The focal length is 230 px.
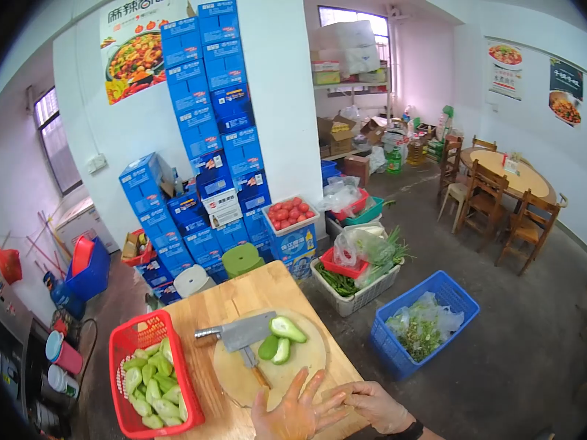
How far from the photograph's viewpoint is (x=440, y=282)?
121.8 cm

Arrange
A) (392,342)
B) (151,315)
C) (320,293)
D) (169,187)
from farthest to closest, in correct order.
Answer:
(320,293) → (169,187) → (392,342) → (151,315)

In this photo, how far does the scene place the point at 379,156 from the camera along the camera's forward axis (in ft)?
8.875

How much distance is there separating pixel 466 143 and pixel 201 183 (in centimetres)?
295.3

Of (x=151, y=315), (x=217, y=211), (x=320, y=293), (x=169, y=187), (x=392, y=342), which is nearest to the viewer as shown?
(x=151, y=315)

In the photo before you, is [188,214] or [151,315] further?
[188,214]

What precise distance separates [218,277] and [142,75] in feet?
4.546

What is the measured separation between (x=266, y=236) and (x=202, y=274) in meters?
0.529

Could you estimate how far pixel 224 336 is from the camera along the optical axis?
2.086 feet

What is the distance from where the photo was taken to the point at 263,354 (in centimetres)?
58.2

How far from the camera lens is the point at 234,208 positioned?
1356mm

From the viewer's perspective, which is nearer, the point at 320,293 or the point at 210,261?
the point at 210,261

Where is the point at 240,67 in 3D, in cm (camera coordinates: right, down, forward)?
(-28.7, -78.7, 95.0)

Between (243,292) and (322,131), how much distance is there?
2.174 meters

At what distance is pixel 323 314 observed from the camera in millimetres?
1456

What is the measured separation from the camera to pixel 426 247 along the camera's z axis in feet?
6.634

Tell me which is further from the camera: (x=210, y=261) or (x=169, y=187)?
(x=210, y=261)

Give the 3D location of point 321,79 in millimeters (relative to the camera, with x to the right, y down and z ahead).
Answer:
(253, -1408, 1940)

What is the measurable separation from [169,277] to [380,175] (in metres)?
2.572

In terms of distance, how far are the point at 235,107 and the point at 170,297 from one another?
1.239m

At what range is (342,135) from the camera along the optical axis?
2481mm

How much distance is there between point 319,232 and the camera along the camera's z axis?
187.1 centimetres

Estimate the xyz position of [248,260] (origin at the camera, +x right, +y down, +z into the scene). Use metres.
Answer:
(-0.276, 0.242, 1.333)
